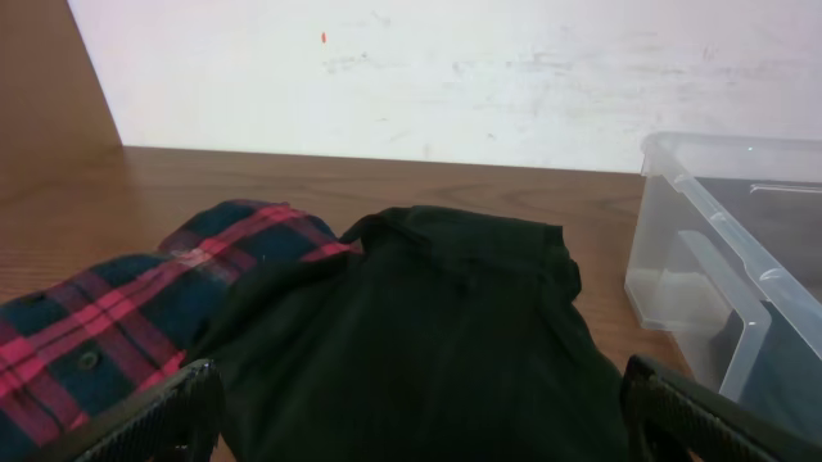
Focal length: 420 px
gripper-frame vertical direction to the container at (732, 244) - down
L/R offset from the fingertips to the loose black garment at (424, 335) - right by 0.8 centimetres
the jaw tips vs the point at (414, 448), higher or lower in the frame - higher
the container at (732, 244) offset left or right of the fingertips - right by 17.2 centimetres
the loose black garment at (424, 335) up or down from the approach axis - down
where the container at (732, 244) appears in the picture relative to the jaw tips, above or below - above
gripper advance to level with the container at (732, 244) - 12.5 centimetres
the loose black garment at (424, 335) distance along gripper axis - 14.4 centimetres
